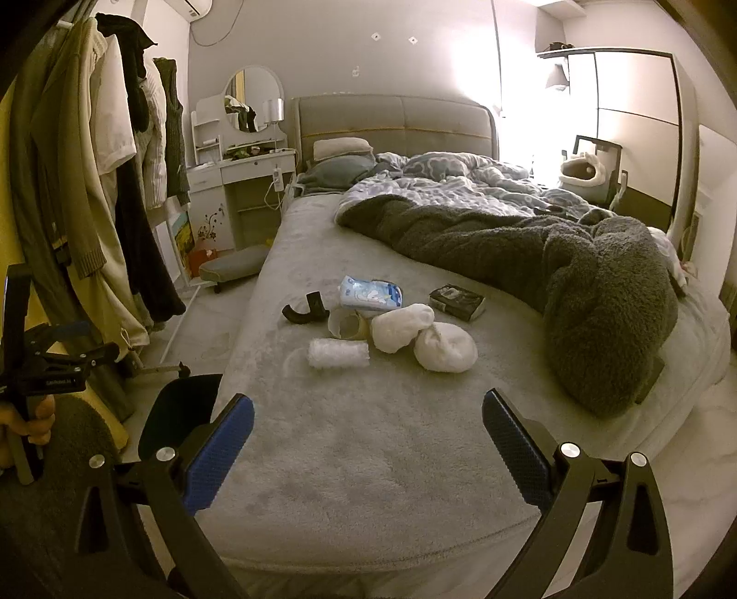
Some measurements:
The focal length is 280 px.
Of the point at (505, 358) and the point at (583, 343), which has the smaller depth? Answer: the point at (583, 343)
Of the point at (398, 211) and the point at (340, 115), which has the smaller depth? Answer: the point at (398, 211)
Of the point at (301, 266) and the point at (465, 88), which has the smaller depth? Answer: the point at (301, 266)
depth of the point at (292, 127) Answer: around 1.568 m
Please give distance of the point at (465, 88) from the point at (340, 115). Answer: around 1.081 m
